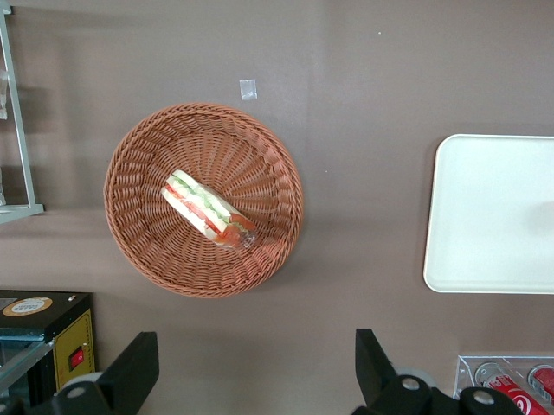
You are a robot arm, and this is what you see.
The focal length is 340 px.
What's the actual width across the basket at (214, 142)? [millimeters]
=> About 292 mm
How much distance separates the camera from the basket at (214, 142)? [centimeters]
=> About 52.1 cm
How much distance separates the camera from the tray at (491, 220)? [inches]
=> About 21.9 in
